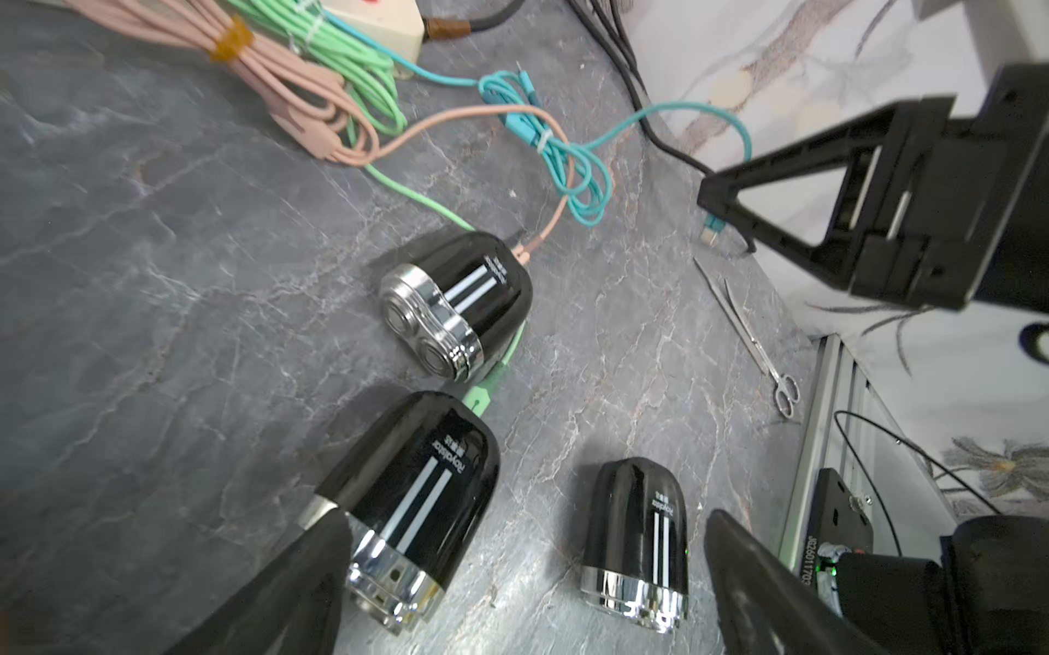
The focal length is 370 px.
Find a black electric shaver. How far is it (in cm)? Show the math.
Location: (413, 481)
Endpoints: (349, 451), (464, 551)
Span in the image = √((464 - 349)² + (551 - 451)²) = 152 px
Actual span ≈ 5.2 cm
Distance = focal length × actual span / span in the image = 370 × 5.2 / 152 = 12.7 cm
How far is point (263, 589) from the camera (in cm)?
6.8
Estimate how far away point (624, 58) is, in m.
0.416
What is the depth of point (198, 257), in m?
0.141
